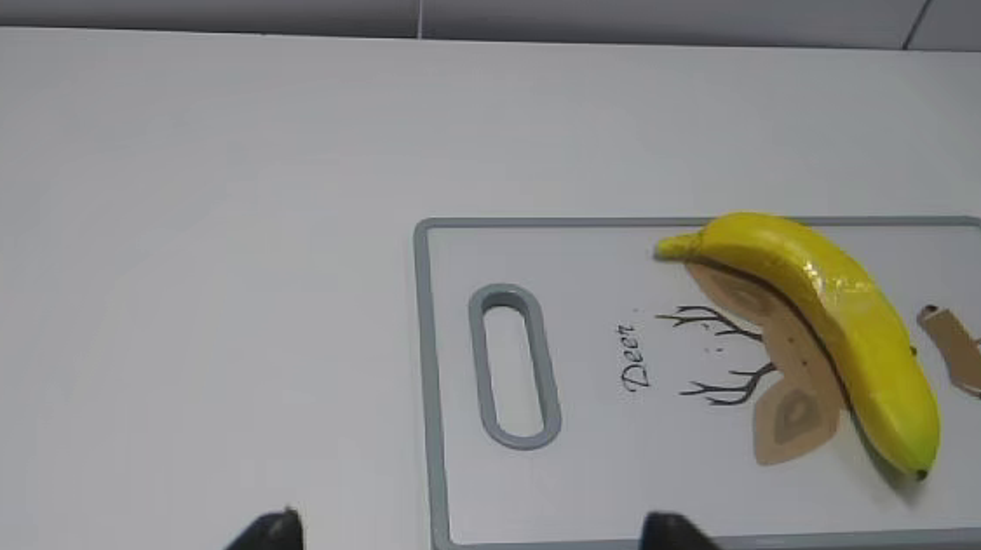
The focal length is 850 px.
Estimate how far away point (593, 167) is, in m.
0.56
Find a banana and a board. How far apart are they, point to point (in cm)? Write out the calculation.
Banana: pixel (858, 324), depth ≈ 43.6 cm
Board: pixel (633, 441), depth ≈ 41.8 cm
Difference across the image ≈ 13.0 cm
Depth difference = 43.6 - 41.8 = 1.8 cm
Distance = sqrt(difference across the image^2 + depth difference^2) = sqrt(13.0^2 + 1.8^2) = 13.1 cm
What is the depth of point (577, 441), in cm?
41.6
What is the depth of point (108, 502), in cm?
38.8
